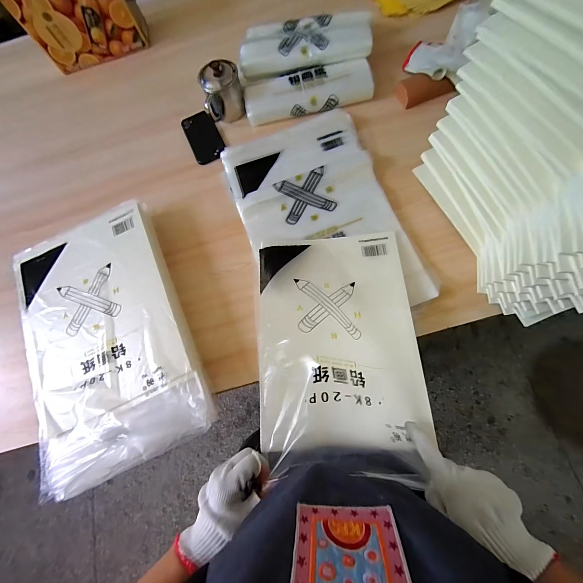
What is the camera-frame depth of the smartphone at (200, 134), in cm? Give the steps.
Edge pixels: (193, 114), (214, 161)
Physical size across the view ≈ 12.5 cm
Size in pixels = √((214 − 193)² + (161 − 114)²) = 51 px
Focal length ≈ 280 px
Depth = focal length × physical size / size in pixels = 280 × 12.5 / 51 = 68.6 cm
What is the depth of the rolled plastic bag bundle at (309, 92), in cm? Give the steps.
Edge pixels: (245, 108), (373, 76)
Physical size across the view ≈ 30.8 cm
Size in pixels = √((373 − 245)² + (108 − 76)²) = 132 px
Depth = focal length × physical size / size in pixels = 280 × 30.8 / 132 = 65.3 cm
